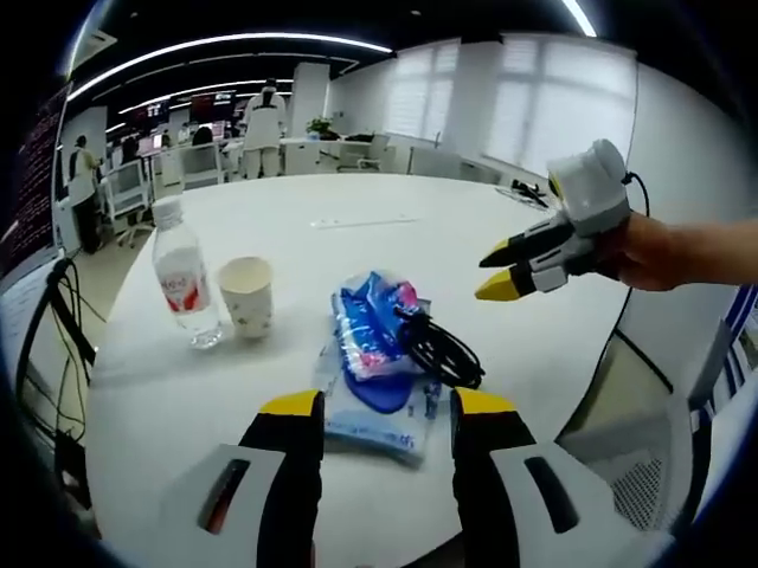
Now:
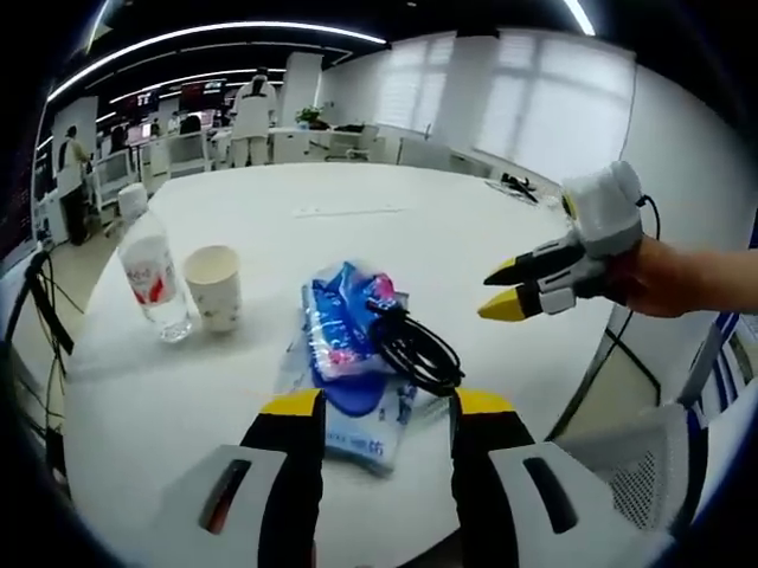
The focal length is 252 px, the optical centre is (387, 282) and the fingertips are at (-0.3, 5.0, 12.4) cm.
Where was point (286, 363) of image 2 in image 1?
[320, 366]
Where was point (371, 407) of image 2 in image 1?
[400, 404]
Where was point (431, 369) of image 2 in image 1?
[455, 368]
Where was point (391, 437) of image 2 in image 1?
[420, 431]
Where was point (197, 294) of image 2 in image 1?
[231, 302]
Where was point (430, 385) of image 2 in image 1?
[456, 382]
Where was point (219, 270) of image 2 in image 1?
[254, 280]
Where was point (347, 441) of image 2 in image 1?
[380, 436]
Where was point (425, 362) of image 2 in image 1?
[450, 362]
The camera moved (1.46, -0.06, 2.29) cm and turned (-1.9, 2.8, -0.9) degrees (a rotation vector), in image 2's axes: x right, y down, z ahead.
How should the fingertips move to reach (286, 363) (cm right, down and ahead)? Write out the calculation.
In image 1: (320, 366)
Lens distortion: too large to triangulate
Depth by eye ~ 21.9 cm
Right of the camera ~ -9.7 cm
Down from the camera ~ 7.8 cm
Offset = (right, down, depth) - fingertips = (-9.7, 7.8, 21.9) - (-0.3, 5.0, 12.4) = (-9.4, 2.8, 9.5) cm
If I closed now, would that point be between the fingertips? no
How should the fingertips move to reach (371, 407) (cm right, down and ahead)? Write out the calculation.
In image 1: (400, 404)
Lens distortion: too large to triangulate
Depth by eye ~ 20.7 cm
Right of the camera ~ -1.4 cm
Down from the camera ~ 11.3 cm
Offset = (right, down, depth) - fingertips = (-1.4, 11.3, 20.7) - (-0.3, 5.0, 12.4) = (-1.1, 6.3, 8.3) cm
If I closed now, would that point be between the fingertips? no
